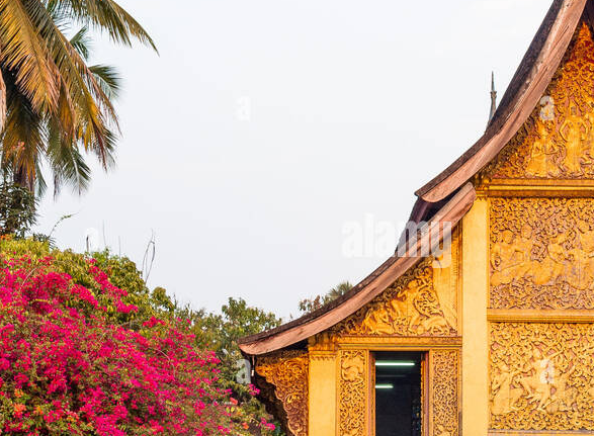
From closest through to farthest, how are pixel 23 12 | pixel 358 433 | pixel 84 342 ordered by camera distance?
pixel 84 342 → pixel 358 433 → pixel 23 12

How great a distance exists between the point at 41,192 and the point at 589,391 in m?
12.7

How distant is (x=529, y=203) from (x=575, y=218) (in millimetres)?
742

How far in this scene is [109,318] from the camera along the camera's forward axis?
19526 mm

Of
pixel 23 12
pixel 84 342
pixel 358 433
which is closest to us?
pixel 84 342

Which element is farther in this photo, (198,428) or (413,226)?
(413,226)

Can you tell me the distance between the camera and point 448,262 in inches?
733

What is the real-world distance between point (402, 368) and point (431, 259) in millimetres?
1752

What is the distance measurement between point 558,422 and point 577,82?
5.35 metres

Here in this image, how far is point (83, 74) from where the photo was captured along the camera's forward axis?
23260mm

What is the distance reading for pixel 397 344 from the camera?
1833cm

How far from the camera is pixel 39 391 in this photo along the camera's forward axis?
13544 mm

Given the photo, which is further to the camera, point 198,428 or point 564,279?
point 564,279

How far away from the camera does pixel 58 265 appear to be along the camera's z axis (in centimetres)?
1720

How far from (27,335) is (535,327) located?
815 cm

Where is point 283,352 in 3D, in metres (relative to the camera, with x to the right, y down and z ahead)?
(-0.20, 2.02, 18.38)

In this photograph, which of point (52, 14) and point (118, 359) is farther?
point (52, 14)

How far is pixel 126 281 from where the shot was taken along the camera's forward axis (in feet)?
75.3

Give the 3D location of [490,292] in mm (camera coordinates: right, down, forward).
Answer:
(2949, 1140, 18505)

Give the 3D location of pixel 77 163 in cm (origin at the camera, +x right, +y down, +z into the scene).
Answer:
(-451, -111, 2586)

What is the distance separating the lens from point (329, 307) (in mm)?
18162

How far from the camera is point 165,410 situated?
46.9ft

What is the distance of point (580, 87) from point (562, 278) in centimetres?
308
